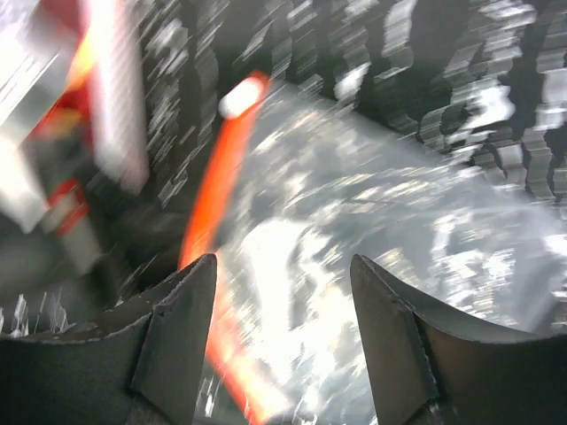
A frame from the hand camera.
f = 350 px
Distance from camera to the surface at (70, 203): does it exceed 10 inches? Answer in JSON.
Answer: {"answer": false}
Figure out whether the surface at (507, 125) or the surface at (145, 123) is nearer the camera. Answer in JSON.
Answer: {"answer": "surface at (507, 125)"}
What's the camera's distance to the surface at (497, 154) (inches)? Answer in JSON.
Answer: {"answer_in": 12.1}
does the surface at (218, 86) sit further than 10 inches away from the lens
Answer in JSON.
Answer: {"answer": true}
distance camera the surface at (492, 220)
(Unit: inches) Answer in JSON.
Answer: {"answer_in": 12.3}
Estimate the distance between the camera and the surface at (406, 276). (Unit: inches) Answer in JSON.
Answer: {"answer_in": 13.0}
